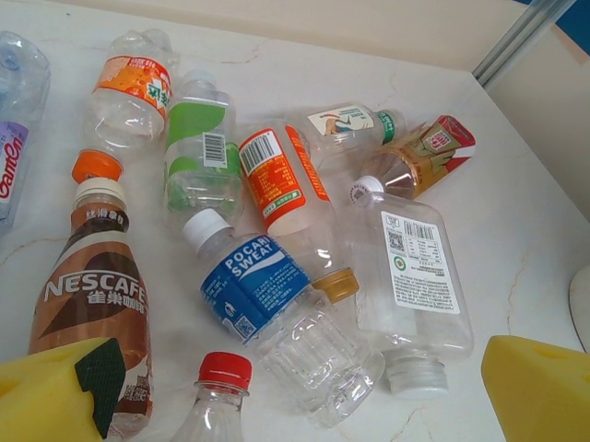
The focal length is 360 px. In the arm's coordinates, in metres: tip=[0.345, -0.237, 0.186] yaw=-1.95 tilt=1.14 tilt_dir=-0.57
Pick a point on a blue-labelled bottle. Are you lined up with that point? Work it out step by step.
Blue-labelled bottle: at (253, 281)
Going straight down, the gripper lands at: (206, 427)
Gap right in the picture ≈ 0.013 m
Gap up in the picture ≈ 0.076 m
Picture right, in the arm's axes = (cos(yaw), sin(yaw)) = (cos(-1.95), sin(-1.95)) = (-0.370, -0.929)
Picture up, in the arm's axes = (-sin(yaw), cos(yaw)) = (0.929, -0.370)
Move = gap right * picture right + gap up * picture up = 0.013 * (-0.370, -0.929) + 0.076 * (0.929, -0.370) = (0.066, -0.040) m
Target = tip + move = (0.345, -0.237) + (0.066, -0.040) = (0.411, -0.277) m
Distance to move = sqrt(0.066^2 + (-0.040)^2) = 0.077 m
Lined up (within 0.02 m)? 0.077 >= 0.02, so no
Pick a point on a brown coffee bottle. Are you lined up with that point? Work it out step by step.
Brown coffee bottle: at (92, 295)
Going straight down, the gripper lands at: (206, 427)
Gap right in the picture ≈ -0.071 m
Gap up in the picture ≈ 0.054 m
Picture right, in the arm's axes = (cos(yaw), sin(yaw)) = (cos(-1.95), sin(-1.95)) = (-0.370, -0.929)
Picture up, in the arm's axes = (-sin(yaw), cos(yaw)) = (0.929, -0.370)
Move = gap right * picture right + gap up * picture up = -0.071 * (-0.370, -0.929) + 0.054 * (0.929, -0.370) = (0.076, 0.046) m
Target = tip + move = (0.345, -0.237) + (0.076, 0.046) = (0.421, -0.191) m
Distance to move = sqrt(0.076^2 + 0.046^2) = 0.089 m
Lined up (within 0.02 m)? 0.089 >= 0.02, so no
